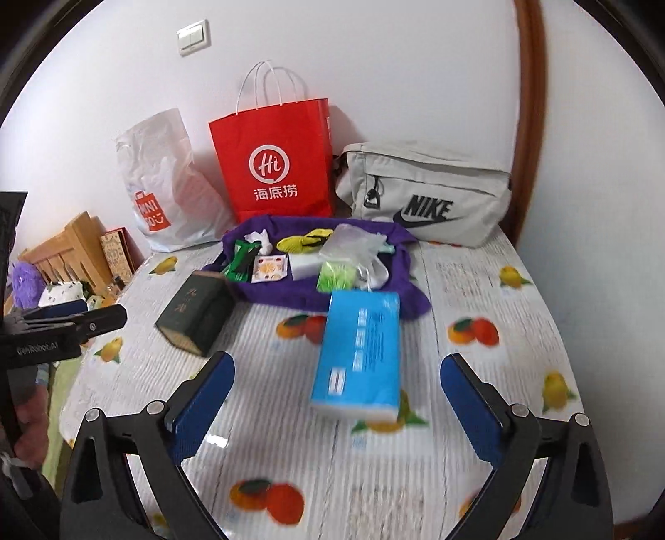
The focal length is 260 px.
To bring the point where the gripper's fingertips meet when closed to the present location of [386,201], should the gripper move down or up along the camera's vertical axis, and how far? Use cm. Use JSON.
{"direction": "up", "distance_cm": 19.0}

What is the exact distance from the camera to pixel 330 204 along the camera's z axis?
53.2 cm

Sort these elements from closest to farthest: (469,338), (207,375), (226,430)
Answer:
(207,375)
(226,430)
(469,338)

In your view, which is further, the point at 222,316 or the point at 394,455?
the point at 222,316

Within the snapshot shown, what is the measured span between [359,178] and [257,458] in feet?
1.61

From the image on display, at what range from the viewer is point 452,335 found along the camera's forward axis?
13.03 inches

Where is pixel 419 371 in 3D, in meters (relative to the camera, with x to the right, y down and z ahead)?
(0.103, 0.112, 0.298)

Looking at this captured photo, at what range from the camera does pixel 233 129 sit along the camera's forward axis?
16.09 inches

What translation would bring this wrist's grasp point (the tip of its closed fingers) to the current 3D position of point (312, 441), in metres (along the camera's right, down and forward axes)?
(-0.029, 0.139, 0.115)

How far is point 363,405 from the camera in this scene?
22.4 cm

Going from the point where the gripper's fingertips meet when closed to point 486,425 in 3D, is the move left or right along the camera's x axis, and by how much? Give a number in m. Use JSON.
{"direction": "right", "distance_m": 0.048}

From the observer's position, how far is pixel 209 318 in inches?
13.08

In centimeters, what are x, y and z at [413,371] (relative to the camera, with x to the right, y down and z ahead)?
(9.5, 11.2, 29.9)

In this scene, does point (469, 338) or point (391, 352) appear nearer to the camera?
point (391, 352)

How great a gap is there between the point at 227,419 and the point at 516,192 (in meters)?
0.80

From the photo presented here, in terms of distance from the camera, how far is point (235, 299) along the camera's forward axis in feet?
1.30

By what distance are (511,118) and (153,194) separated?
2.794 ft

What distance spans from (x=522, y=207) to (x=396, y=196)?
41.4 centimetres

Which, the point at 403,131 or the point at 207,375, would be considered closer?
the point at 207,375

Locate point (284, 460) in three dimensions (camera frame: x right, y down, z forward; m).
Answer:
(-0.059, 0.194, 0.228)

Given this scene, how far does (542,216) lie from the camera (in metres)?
0.48

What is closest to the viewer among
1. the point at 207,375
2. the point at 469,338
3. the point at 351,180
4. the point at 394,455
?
the point at 207,375

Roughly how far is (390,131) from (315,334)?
0.48m

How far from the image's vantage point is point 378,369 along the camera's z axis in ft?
0.81

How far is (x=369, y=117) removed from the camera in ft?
1.61

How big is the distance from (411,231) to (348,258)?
0.560ft

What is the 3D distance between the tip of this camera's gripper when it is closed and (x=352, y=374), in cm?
12.9
